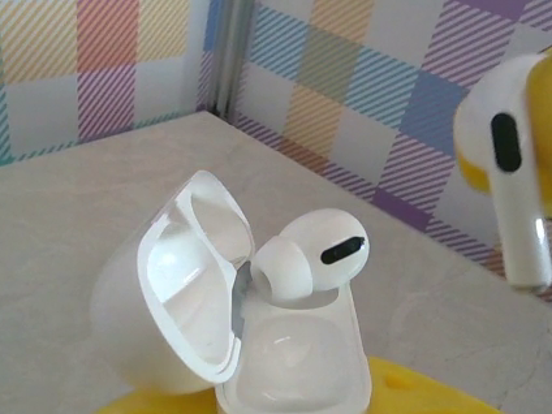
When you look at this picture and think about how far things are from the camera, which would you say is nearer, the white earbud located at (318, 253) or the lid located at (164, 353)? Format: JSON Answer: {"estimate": "lid"}
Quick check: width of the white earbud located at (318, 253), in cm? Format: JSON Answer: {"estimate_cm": 1.4}
